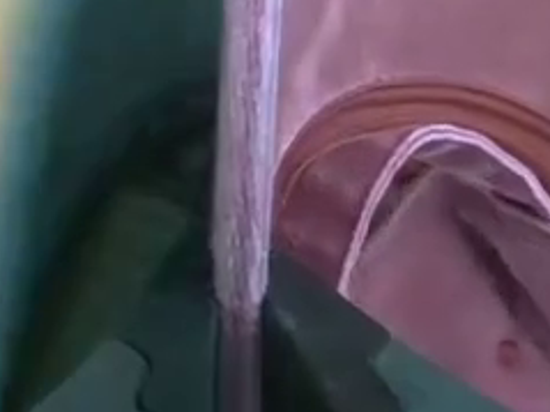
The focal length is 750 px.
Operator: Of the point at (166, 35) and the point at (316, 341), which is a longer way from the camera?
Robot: point at (166, 35)
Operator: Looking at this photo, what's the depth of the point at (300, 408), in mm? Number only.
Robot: 75
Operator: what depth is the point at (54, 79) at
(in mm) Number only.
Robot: 168
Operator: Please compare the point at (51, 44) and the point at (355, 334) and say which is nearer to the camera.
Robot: point at (355, 334)
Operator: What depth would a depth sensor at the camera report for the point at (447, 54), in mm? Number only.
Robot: 180
